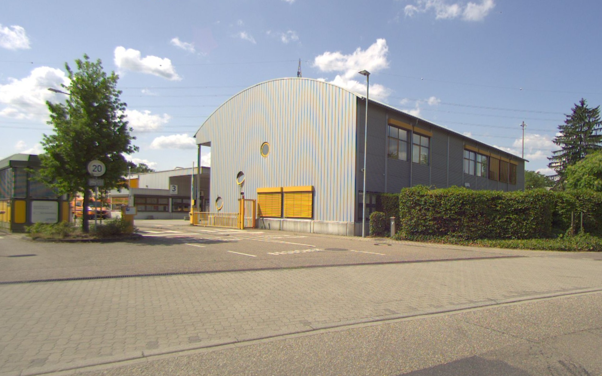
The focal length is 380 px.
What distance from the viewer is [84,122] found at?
50.1 ft

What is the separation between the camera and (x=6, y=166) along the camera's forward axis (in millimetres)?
18911

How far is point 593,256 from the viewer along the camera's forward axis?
479 inches

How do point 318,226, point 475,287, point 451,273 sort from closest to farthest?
point 475,287, point 451,273, point 318,226

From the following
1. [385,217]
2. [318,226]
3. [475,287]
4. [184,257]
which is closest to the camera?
[475,287]

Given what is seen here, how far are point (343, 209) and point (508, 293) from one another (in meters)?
14.0

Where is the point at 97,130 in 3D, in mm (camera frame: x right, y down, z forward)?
(-7949, -2154, 15943)

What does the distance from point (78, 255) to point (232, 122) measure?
1911 cm

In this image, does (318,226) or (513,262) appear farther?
(318,226)

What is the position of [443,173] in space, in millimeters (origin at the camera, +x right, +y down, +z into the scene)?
(10778, -1051, 28290)

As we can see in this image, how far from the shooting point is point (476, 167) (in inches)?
1320

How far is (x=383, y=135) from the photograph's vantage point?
74.5 feet

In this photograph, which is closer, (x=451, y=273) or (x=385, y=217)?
(x=451, y=273)

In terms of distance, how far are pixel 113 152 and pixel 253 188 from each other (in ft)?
37.4

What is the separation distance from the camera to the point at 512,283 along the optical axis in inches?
305

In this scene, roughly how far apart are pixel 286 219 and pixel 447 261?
46.7ft

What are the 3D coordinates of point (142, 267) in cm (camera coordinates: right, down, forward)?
(-362, 178, 908)

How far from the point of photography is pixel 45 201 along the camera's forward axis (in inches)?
732

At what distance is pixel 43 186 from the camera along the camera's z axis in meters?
18.5

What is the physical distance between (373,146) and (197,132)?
16.6 metres

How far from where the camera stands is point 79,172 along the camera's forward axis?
15.7 meters

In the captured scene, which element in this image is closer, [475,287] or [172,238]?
[475,287]

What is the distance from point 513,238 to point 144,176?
44.7m
